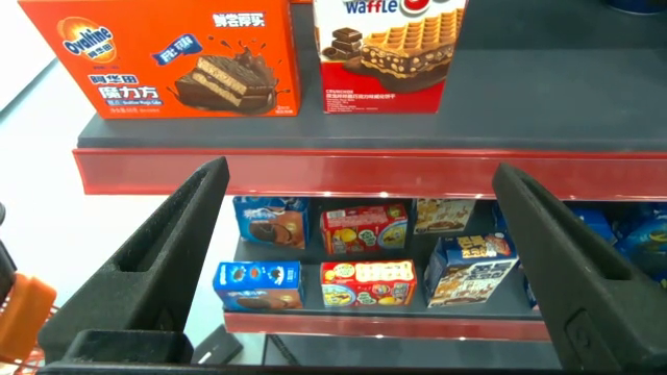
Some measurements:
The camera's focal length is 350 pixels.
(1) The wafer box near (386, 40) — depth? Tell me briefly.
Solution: Its depth is about 23.4 cm.
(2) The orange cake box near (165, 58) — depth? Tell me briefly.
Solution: Its depth is about 24.9 cm.
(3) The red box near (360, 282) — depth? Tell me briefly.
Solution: Its depth is about 52.3 cm.
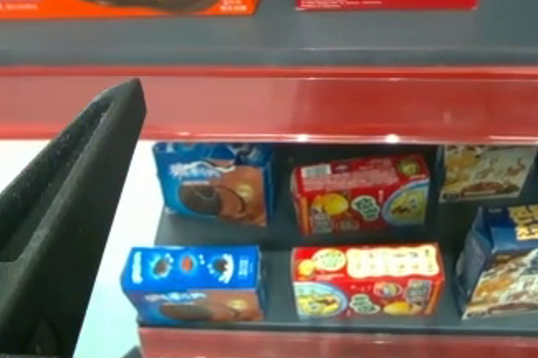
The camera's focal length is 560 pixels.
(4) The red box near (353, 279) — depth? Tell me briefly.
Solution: Its depth is about 52.5 cm.
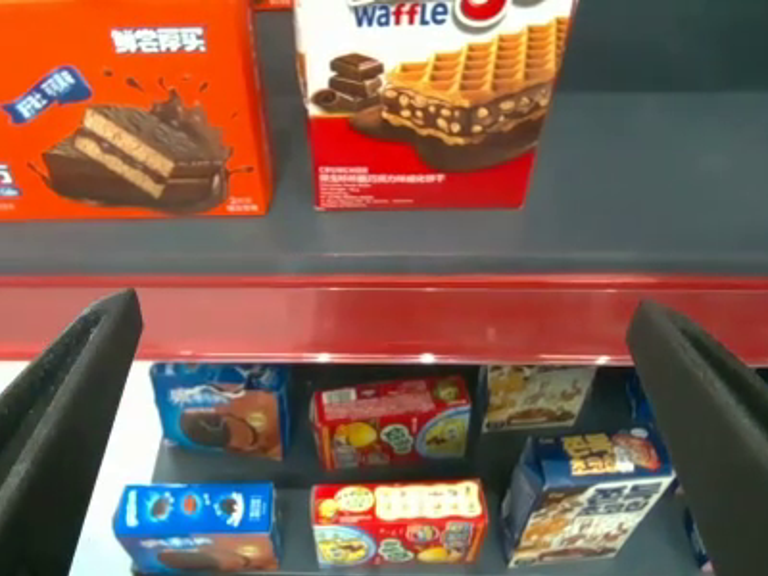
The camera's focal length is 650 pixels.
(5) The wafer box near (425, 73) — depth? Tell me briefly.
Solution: Its depth is about 23.6 cm.
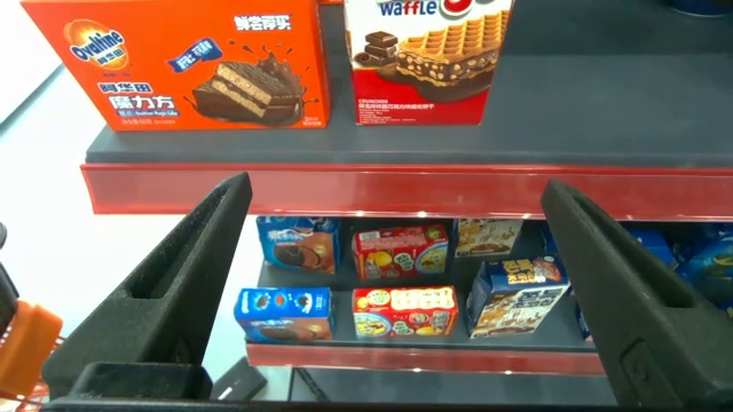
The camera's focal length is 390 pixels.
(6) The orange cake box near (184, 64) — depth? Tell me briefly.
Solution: Its depth is about 24.9 cm.
